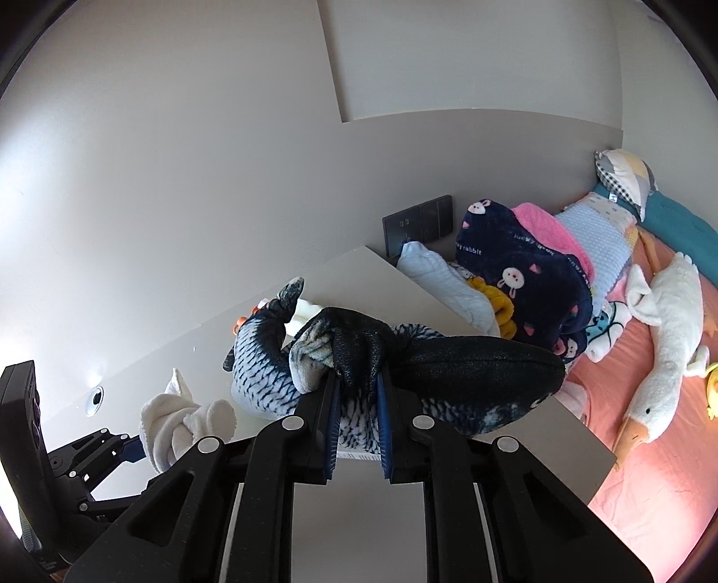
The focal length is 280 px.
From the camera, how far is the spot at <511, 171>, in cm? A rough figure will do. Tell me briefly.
Around 59 cm.
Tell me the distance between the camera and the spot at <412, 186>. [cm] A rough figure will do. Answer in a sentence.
I'd estimate 47 cm.
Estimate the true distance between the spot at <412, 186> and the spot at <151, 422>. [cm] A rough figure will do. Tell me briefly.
About 50 cm, straight-line.
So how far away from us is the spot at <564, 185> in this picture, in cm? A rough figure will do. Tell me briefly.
Looks like 80 cm.
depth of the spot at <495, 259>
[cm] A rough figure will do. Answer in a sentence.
It's roughly 44 cm from the lens.
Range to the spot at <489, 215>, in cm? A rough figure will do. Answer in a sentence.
The camera is 46 cm from the spot at <489, 215>.
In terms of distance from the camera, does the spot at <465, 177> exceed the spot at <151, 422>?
Yes.
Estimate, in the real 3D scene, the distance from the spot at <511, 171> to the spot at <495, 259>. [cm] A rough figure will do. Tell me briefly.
Best guess: 34 cm.
